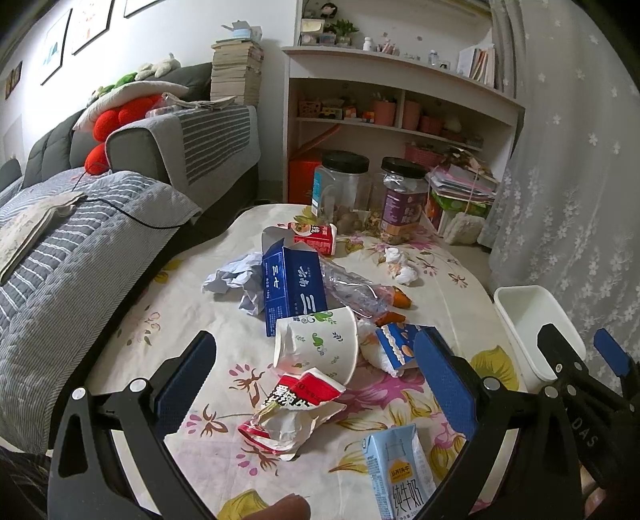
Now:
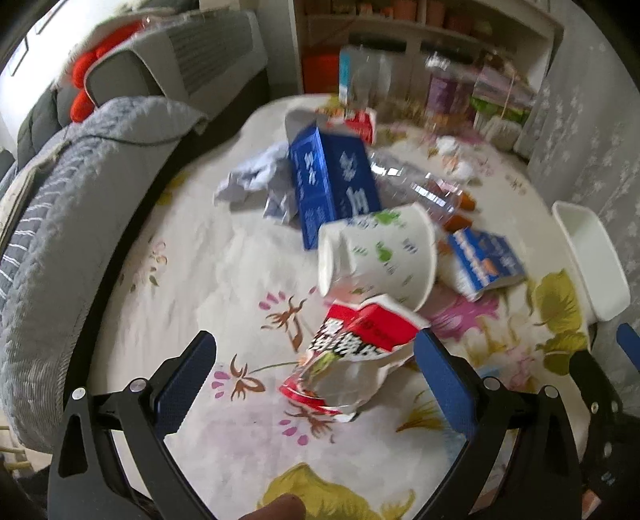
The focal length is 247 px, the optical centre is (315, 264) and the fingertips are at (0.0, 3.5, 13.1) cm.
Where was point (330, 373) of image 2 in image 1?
[274, 416]
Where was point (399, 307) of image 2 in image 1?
[327, 378]
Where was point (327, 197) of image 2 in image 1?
[285, 299]
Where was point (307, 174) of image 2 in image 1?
[273, 280]
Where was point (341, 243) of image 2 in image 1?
[287, 332]
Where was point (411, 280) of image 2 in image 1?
[338, 360]
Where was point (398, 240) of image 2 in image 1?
[329, 332]
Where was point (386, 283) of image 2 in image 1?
[318, 361]
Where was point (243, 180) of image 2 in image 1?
[226, 278]
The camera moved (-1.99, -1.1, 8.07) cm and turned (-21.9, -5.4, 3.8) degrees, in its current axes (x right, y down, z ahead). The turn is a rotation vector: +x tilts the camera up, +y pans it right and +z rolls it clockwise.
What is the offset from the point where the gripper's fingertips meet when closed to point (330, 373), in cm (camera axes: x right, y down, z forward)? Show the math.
Same point in image 1: (274, 416)
Lens distortion: too large to triangulate
Estimated depth: about 13.8 cm
Right of the camera: about 0.9 cm
Down from the camera: about 6.5 cm
From the fingertips = (right, down, depth) - fingertips = (0.9, 6.5, 13.8) - (0.0, 3.5, 13.1) = (0.9, 3.0, 0.7) cm
If I closed now, would that point be between the fingertips? no
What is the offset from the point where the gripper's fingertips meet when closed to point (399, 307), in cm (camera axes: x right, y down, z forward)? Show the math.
Same point in image 1: (327, 378)
Lens distortion: too large to triangulate
Estimated depth: about 14.6 cm
Right of the camera: about 5.2 cm
Down from the camera: about 2.7 cm
From the fingertips = (right, down, depth) - fingertips = (5.2, 2.7, 14.6) - (0.0, 3.5, 13.1) = (5.2, -0.8, 1.5) cm
If I closed now, would that point be between the fingertips? no
